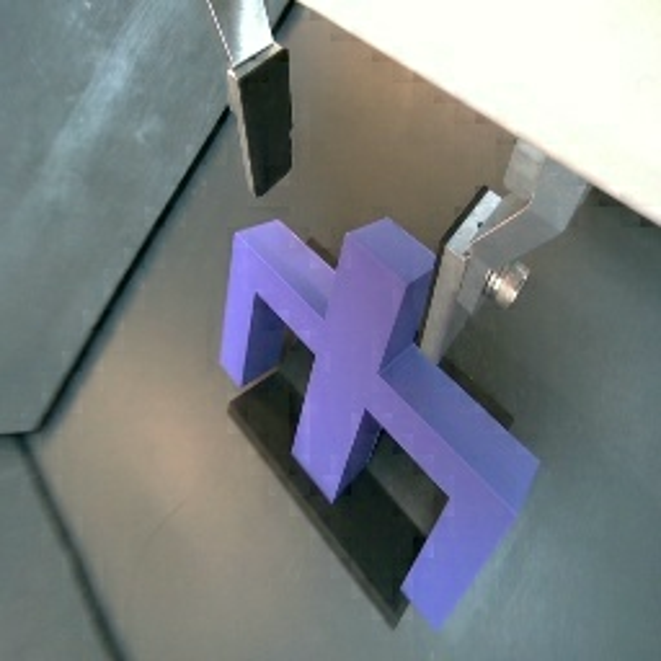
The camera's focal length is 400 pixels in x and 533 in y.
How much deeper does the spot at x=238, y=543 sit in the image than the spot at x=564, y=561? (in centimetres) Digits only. 5.7
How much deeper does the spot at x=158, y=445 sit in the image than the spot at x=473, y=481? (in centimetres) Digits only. 13.6
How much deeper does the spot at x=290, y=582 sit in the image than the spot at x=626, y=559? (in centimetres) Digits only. 4.9
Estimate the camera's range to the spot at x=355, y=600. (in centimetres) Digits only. 21.9
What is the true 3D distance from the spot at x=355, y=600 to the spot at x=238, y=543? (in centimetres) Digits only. 7.6
